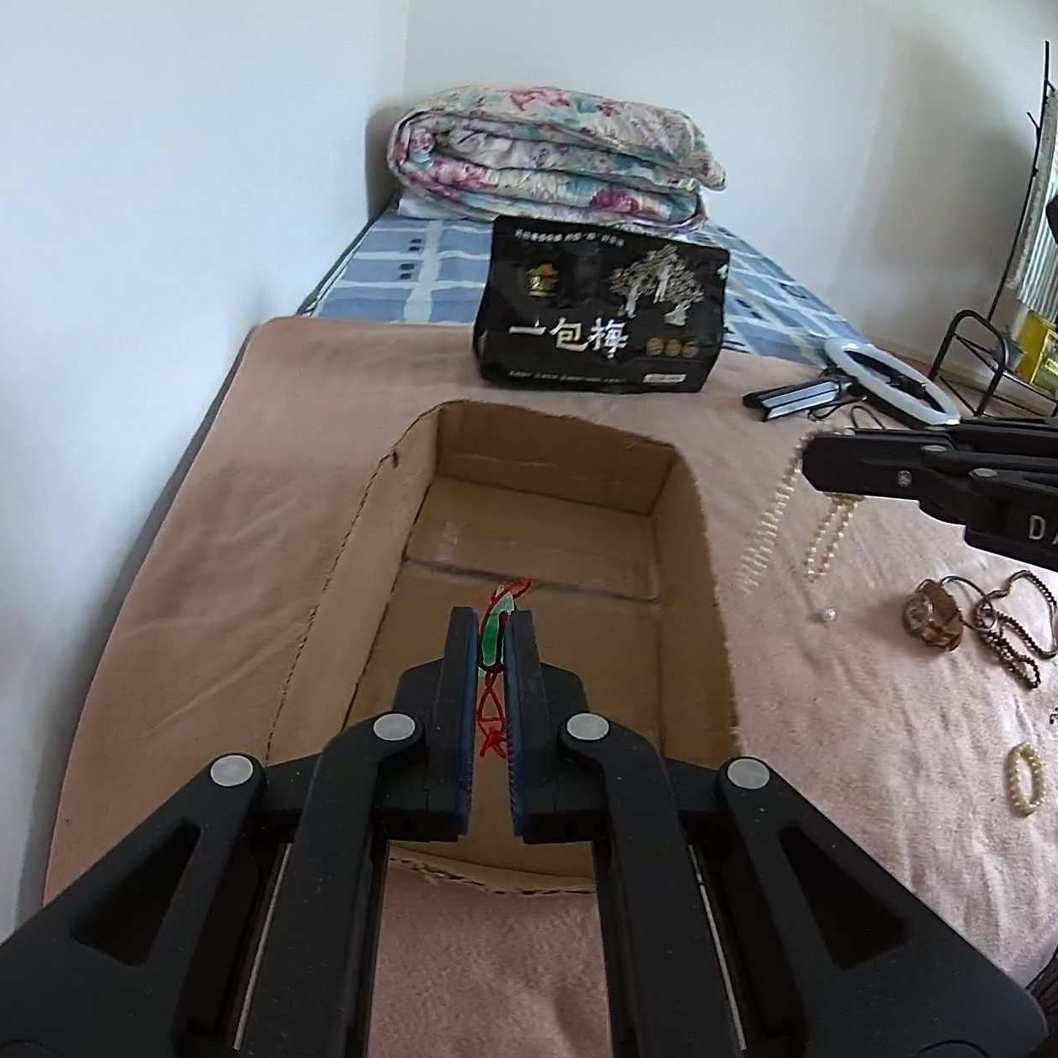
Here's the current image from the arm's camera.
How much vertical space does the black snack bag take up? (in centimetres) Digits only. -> 13.3
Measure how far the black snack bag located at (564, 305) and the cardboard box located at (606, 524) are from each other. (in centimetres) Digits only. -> 19.9
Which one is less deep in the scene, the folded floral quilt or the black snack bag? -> black snack bag
